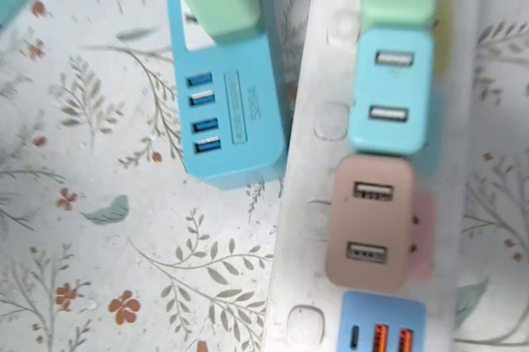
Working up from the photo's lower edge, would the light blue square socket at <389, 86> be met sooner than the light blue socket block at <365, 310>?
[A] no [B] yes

[A] no

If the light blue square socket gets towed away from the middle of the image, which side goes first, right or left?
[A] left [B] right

[B] right

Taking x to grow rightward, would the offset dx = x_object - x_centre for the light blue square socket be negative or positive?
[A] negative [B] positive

[B] positive

